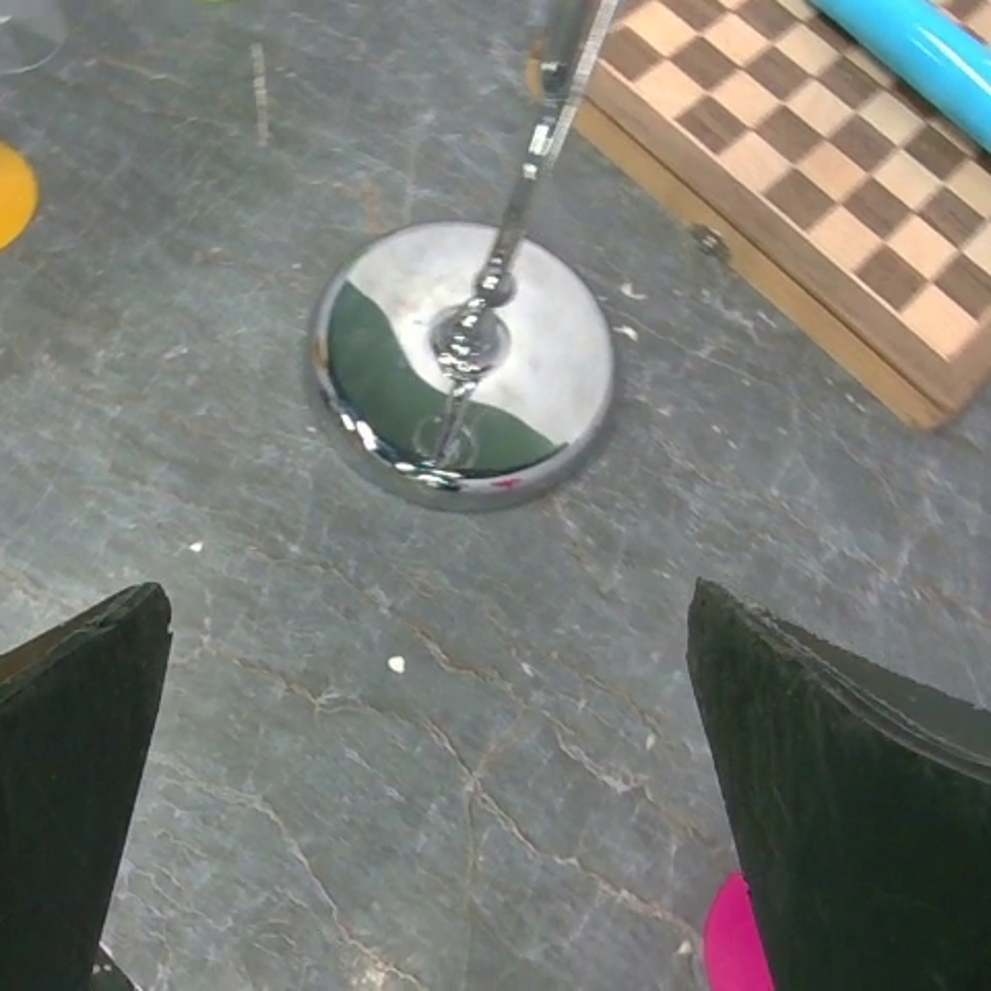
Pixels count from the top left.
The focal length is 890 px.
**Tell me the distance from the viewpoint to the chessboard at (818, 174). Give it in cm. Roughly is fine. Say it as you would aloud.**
forty-seven centimetres

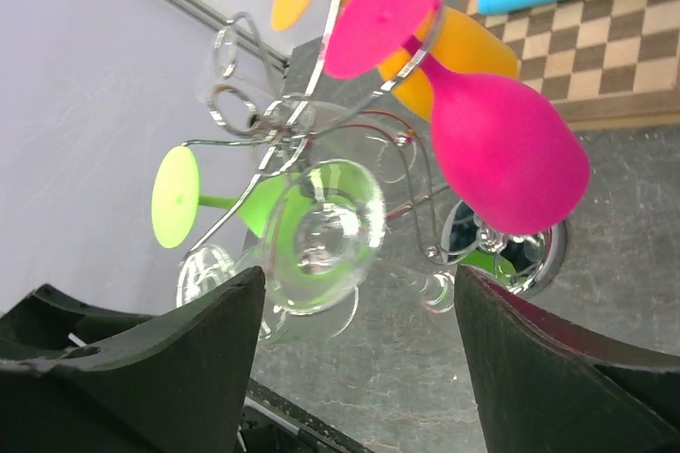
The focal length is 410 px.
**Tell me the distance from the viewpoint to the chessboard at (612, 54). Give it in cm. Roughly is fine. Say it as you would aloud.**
forty-two centimetres

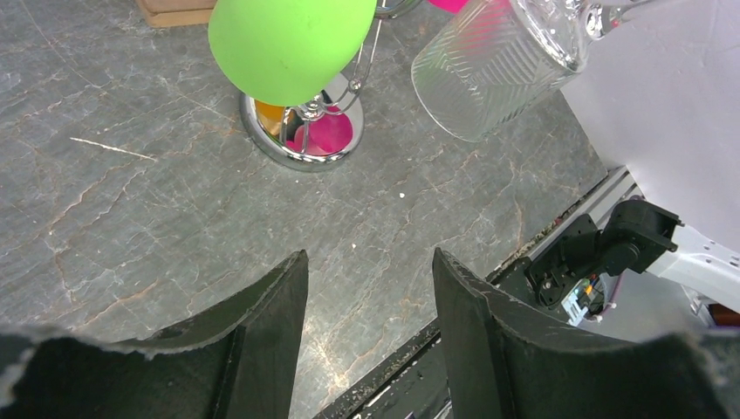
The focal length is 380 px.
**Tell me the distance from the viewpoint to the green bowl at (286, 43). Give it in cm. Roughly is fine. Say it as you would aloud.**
nineteen centimetres

